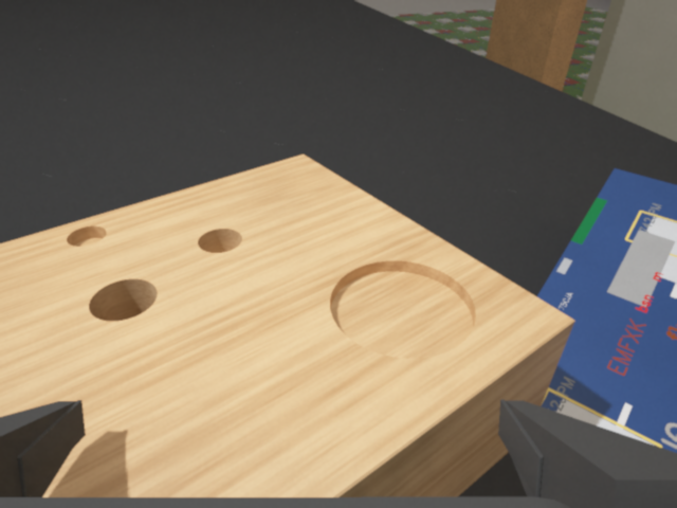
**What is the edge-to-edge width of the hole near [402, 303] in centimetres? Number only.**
4.5

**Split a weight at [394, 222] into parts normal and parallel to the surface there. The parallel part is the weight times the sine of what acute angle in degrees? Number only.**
0

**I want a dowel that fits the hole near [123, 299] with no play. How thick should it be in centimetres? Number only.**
2.0

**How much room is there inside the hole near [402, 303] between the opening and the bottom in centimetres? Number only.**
0.5

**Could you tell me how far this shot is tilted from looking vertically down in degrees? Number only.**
54

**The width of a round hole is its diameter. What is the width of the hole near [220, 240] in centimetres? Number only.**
1.6

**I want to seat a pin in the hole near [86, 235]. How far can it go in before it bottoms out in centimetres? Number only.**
0.6

